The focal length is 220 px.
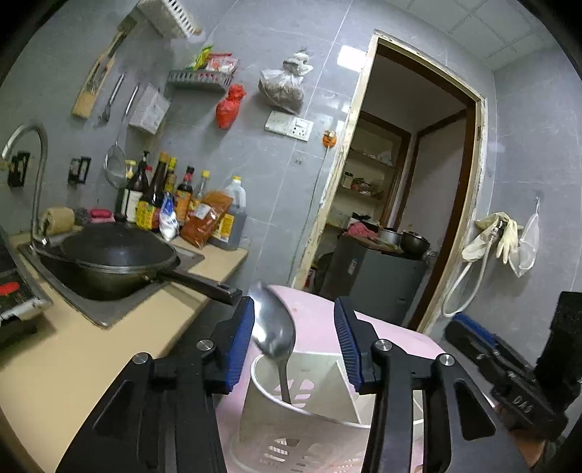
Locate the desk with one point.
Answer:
(84, 349)

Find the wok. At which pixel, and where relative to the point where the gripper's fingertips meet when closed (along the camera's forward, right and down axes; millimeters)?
(113, 255), offset (193, -339, -17)

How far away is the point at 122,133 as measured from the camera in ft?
1.72

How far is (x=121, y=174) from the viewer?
22.93 inches

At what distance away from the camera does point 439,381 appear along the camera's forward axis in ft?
0.18

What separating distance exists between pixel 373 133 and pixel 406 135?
357mm

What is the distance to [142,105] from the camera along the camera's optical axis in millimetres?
525

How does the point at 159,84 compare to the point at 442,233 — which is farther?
the point at 442,233

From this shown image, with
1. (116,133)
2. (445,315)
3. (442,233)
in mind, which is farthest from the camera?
(442,233)

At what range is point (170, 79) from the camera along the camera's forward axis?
60.5 cm

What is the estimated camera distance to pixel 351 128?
2.540ft

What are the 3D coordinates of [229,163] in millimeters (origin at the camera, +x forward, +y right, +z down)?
(782, -238, -312)

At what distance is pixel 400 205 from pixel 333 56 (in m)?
1.55

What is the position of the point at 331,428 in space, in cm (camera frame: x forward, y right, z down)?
(8.7, 2.1, 9.7)

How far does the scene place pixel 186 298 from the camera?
373mm

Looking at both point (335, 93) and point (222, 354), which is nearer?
point (222, 354)

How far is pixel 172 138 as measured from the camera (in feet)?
2.46

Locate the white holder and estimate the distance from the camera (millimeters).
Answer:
[276, 415], 93 millimeters

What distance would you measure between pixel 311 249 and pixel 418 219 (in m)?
1.19

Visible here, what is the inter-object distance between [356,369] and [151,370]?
7.8cm
